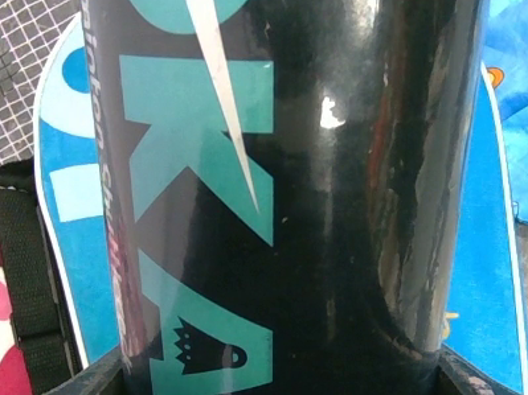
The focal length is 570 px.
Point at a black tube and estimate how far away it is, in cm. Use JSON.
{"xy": [282, 242], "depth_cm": 8.0}
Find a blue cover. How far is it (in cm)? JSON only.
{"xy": [484, 336], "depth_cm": 27.7}
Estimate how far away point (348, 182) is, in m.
0.077
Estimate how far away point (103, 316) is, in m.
0.274
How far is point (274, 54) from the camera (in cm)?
6.9
